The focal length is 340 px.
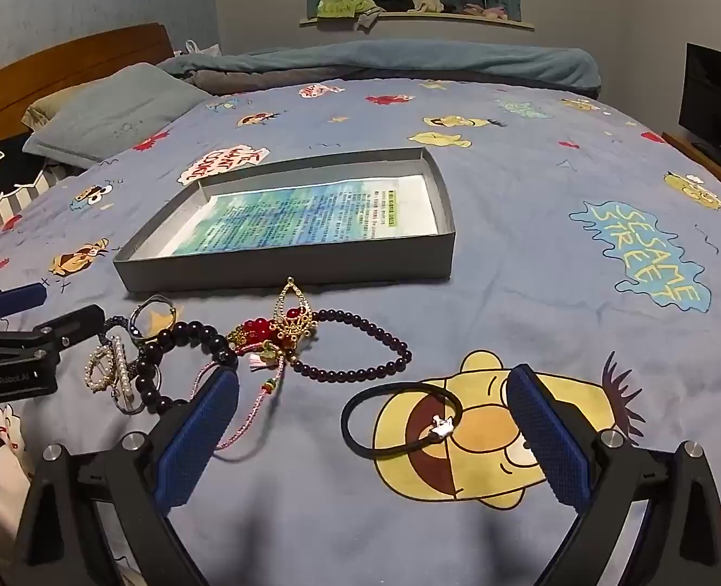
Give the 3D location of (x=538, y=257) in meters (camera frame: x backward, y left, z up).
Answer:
(-0.240, -0.142, 0.028)

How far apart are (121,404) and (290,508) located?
154 mm

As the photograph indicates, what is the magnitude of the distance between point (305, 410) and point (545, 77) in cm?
128.9

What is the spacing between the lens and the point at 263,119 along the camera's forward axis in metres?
0.714

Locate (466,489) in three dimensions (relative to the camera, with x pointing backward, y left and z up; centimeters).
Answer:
(-14.0, -5.2, -9.9)

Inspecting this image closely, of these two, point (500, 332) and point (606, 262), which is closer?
point (500, 332)

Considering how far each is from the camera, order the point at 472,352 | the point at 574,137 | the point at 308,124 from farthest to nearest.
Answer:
1. the point at 308,124
2. the point at 574,137
3. the point at 472,352

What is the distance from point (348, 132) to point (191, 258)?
423mm

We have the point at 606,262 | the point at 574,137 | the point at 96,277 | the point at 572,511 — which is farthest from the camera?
the point at 574,137

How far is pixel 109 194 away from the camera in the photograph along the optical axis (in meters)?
0.481

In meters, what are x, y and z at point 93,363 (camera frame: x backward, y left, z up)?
(-0.214, 0.230, -0.063)

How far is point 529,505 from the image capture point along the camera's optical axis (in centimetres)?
12.5

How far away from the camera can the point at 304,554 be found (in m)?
0.123

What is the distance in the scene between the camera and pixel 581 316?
18.5cm

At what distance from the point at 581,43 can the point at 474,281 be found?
258.0 centimetres

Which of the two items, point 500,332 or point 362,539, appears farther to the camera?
point 500,332

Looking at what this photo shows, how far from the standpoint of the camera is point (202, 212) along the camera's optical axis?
374mm

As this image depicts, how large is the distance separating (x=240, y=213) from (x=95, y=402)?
0.253 meters

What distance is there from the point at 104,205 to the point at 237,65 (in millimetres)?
984

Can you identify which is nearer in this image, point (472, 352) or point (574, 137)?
point (472, 352)

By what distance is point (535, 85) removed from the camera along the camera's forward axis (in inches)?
35.73

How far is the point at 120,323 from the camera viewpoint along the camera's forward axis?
23.9 cm

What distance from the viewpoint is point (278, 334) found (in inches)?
7.80
